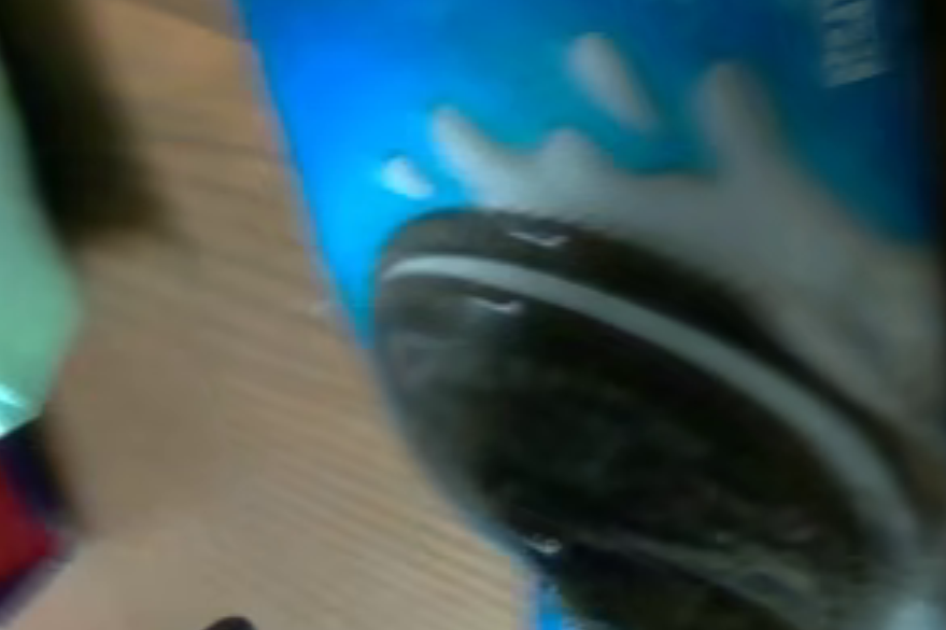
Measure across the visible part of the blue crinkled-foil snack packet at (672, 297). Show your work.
Physical size ≈ 4.6 cm
Edges: (357, 329), (942, 270)
Size in pixels = √((942 − 357)² + (329 − 270)²) = 588 px
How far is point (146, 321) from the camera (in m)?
0.17
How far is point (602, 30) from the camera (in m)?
0.07
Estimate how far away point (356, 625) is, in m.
0.17
